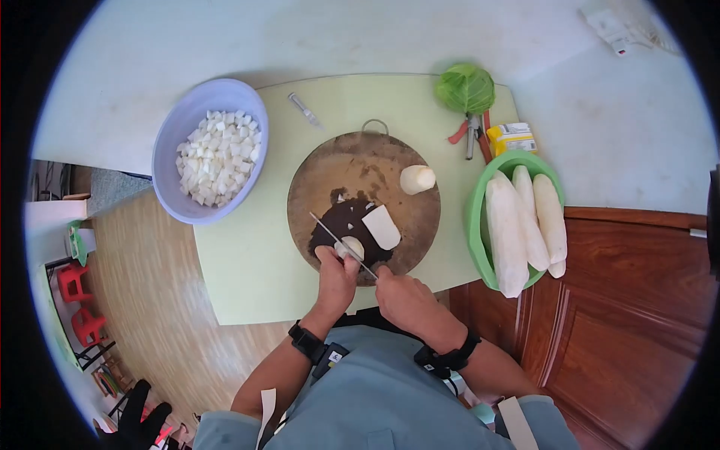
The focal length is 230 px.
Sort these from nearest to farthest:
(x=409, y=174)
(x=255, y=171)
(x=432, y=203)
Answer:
(x=255, y=171) < (x=409, y=174) < (x=432, y=203)

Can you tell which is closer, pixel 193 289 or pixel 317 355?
pixel 317 355

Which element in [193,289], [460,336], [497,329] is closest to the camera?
[460,336]

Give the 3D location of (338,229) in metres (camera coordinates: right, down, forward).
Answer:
(-0.077, 0.014, 0.477)

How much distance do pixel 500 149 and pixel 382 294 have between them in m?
0.485

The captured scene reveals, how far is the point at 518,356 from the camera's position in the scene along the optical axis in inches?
26.74

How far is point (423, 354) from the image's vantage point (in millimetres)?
317

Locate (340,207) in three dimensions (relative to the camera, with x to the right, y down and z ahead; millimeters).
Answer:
(-73, -30, 477)

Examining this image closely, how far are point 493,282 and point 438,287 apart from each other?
14.9 cm

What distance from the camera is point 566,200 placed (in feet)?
1.556

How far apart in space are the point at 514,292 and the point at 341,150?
0.472 metres

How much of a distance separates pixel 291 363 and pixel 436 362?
22.0 cm

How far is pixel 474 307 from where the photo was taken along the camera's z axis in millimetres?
1047

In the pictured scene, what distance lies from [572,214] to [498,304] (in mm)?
531

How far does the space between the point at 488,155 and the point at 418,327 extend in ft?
1.597

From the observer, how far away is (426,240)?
1.690 ft

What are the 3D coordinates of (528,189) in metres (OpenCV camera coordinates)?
(0.371, -0.080, 0.472)

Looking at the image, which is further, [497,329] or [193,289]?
[193,289]

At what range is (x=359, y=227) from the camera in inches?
18.85

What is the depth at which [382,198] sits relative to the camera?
490 mm

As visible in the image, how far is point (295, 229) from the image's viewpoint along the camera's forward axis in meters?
0.458

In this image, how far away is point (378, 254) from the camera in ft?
1.596

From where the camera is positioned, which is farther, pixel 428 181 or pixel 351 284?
pixel 428 181
